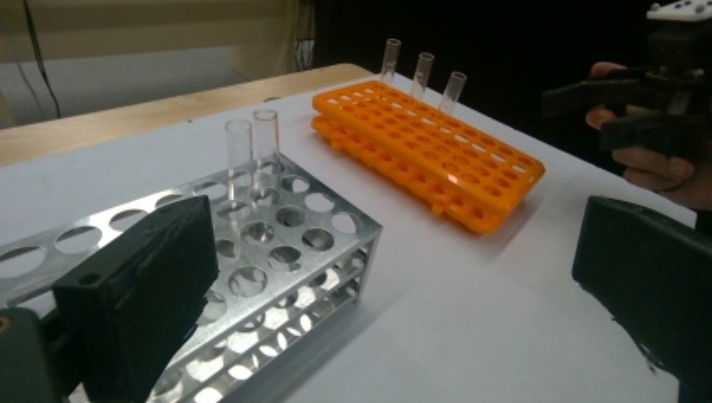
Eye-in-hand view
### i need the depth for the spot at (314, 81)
62.6 centimeters.

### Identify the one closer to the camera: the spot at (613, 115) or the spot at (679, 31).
The spot at (679, 31).

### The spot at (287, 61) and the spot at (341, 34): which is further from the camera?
The spot at (287, 61).

